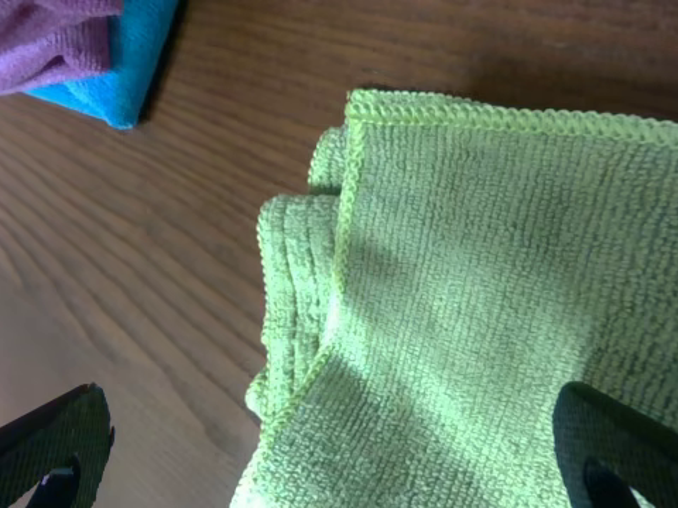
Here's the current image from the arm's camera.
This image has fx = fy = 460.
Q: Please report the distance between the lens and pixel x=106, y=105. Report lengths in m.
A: about 0.196 m
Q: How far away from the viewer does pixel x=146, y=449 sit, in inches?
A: about 8.3 in
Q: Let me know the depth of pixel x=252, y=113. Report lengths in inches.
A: about 7.2 in
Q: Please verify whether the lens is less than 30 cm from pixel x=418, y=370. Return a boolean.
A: true
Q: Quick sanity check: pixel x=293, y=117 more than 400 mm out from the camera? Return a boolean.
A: false
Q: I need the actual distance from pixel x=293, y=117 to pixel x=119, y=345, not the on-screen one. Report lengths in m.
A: about 0.140 m
